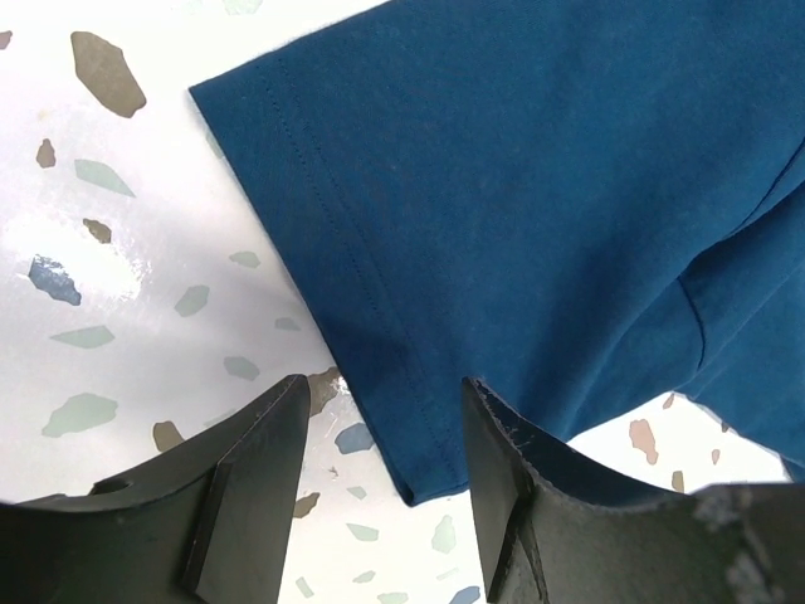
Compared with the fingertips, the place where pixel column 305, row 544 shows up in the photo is lower.
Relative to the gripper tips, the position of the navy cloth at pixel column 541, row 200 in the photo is higher.
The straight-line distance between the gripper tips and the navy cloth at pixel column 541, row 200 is 85 mm.
